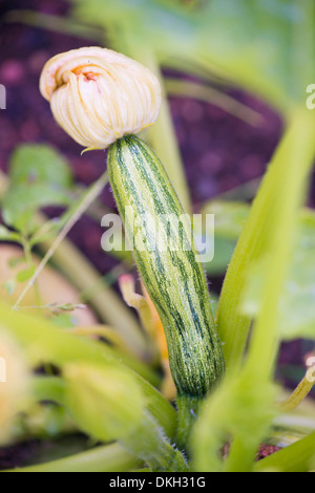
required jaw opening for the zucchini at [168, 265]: 29 mm.
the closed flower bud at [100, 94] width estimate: 57 mm.
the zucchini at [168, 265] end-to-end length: 136 mm.
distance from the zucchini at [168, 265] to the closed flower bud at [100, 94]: 91 mm.
